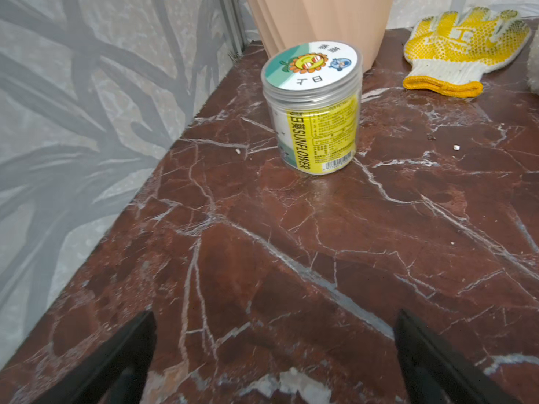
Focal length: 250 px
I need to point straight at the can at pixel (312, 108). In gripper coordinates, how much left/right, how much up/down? You'd move 3.0 centimeters to the right and 5.1 centimeters up.
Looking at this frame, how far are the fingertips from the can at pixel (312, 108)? 14.0 centimeters away.
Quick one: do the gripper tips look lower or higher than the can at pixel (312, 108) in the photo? The gripper tips are lower in the photo.
